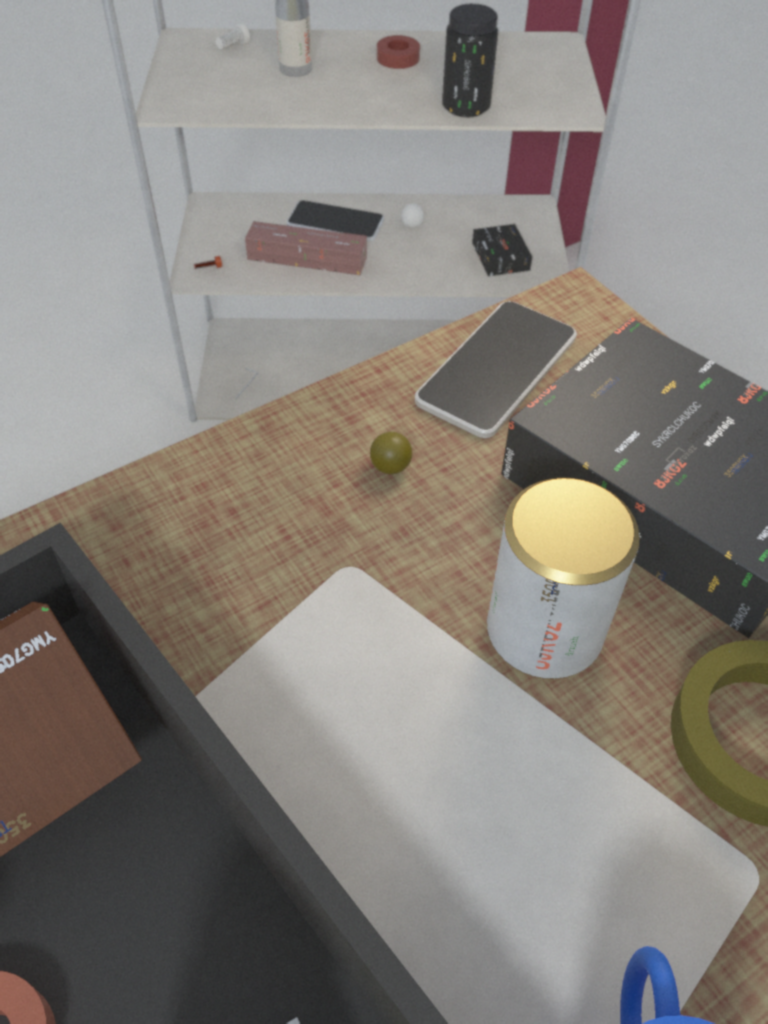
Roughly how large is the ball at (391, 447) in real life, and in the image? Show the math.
Physical span ≈ 3.0 cm
Edges: (391, 431), (391, 473)
Apparent span = 473 - 431 = 42 px
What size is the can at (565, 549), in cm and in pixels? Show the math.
Physical span ≈ 12.4 cm
Edges: (525, 672), (588, 482)
Apparent span = √((588 - 525)² + (672 - 482)²) = 200 px
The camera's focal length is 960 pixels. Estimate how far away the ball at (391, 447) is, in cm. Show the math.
Distance from the camera = focal length × physical span / apparent span = 960 × 3.0 / 42 = 68.6 cm
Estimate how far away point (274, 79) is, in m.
1.347
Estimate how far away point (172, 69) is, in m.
1.361
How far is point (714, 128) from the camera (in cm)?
234.5
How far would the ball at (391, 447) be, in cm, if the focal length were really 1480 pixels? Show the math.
Distance from the camera = focal length × physical span / apparent span = 1480 × 3.0 / 42 = 105.7 cm
